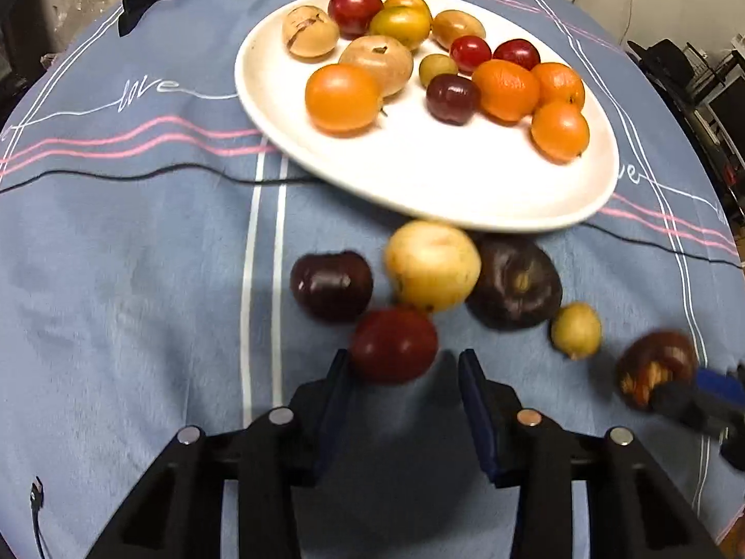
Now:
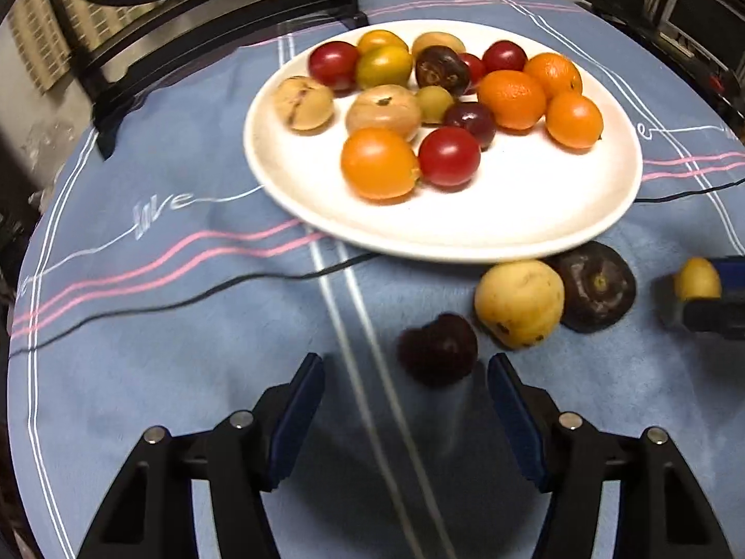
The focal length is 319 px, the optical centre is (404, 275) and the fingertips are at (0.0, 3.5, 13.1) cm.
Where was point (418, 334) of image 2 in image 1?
[315, 260]
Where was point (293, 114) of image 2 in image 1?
[294, 38]
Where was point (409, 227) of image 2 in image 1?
[349, 162]
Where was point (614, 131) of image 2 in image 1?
[597, 154]
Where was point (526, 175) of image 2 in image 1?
[490, 160]
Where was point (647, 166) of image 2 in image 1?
[621, 203]
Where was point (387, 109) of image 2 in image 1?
[378, 57]
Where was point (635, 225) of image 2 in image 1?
[586, 249]
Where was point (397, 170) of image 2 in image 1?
[358, 109]
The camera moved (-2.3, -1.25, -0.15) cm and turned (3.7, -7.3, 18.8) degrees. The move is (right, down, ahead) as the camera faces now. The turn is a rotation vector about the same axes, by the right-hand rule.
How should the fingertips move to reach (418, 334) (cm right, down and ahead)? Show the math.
Match in image 1: (315, 260)
Lens distortion: small
Without the rotation = (315, 260) rotated by (-3.7, 7.3, -18.8) degrees = (360, 303)
Parallax in x = 360 - 418 = -58 px
Pixels from centre = 360 - 404 = -44 px
Depth = (focal length × move right - pixels from centre × move ahead) / parallax = (319 × (-2.3) - (-44) × (-0.15)) / (-58) = (-733.7 - 6.6) / (-58) = -740.3 / (-58) = 12.8 cm
Right of the camera = (x - centre x) × depth / focal length = (418 - 404) × 12.8 / 319 = 0.6 cm
Down from the camera = (y - centre y) × depth / focal length = (334 - 275) × 12.8 / 319 = 2.4 cm
From the fingertips = (right, down, depth) - fingertips = (0.6, 2.4, 12.8) - (0.0, 3.5, 13.1) = (0.6, -1.1, -0.3) cm
Between the fingers? maybe
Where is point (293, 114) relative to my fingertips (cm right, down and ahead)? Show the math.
Match in image 1: (294, 38)
Lens distortion: too large to triangulate
Depth by eye ≈ 16.8 cm
Right of the camera ≈ -6.8 cm
Down from the camera ≈ -9.8 cm
From the fingertips = (right, down, depth) - fingertips = (-6.8, -9.8, 16.8) - (0.0, 3.5, 13.1) = (-6.8, -13.3, 3.7) cm
Between the fingers? no
